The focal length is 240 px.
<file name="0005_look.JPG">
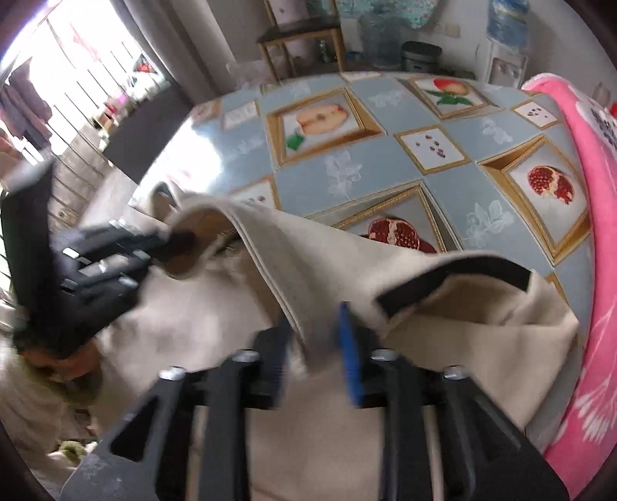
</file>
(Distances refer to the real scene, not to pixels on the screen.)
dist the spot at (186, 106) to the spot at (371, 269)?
57.7 inches
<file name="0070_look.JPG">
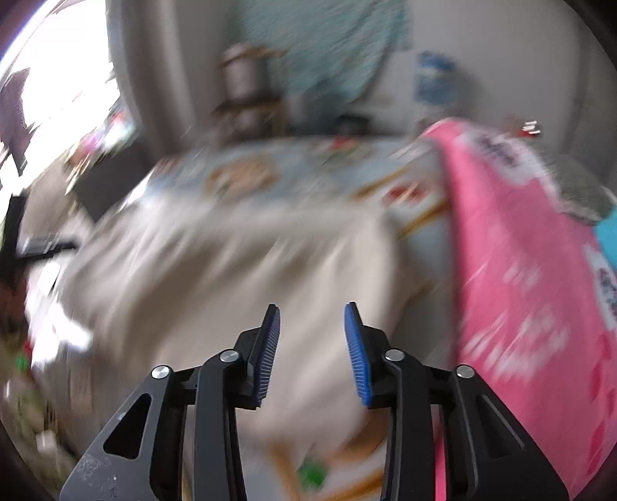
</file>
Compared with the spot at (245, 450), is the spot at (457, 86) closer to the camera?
No
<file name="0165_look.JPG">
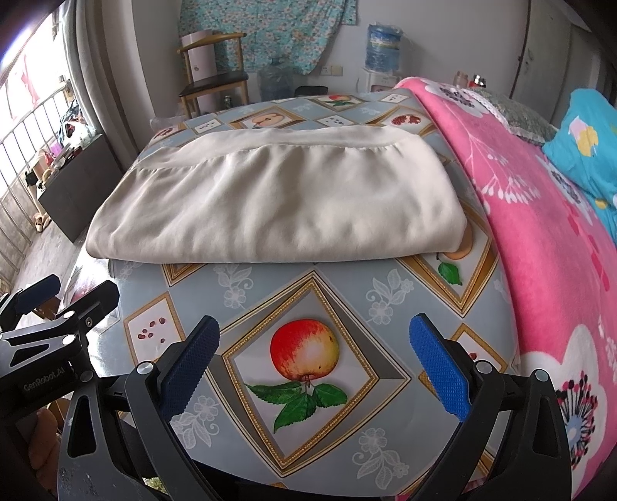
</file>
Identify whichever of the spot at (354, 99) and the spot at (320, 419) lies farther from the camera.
The spot at (354, 99)
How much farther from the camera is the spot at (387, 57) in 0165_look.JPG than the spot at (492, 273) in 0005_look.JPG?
41.8 inches
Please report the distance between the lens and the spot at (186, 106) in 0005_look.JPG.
40.8 inches
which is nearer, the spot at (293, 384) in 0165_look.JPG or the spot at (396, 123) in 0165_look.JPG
The spot at (293, 384) in 0165_look.JPG
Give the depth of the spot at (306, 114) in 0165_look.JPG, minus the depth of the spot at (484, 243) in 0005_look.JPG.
11.2 inches
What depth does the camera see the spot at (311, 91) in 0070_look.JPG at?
54.3 inches
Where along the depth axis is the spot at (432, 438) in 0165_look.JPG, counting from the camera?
5.0 inches
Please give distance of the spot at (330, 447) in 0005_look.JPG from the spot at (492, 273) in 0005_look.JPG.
6.2 inches
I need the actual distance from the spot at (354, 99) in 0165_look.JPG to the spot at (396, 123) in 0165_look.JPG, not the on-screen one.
7.6 inches
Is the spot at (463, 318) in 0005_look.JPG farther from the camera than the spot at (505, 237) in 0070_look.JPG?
No
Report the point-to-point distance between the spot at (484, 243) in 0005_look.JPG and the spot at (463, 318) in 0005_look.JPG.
3.0 inches
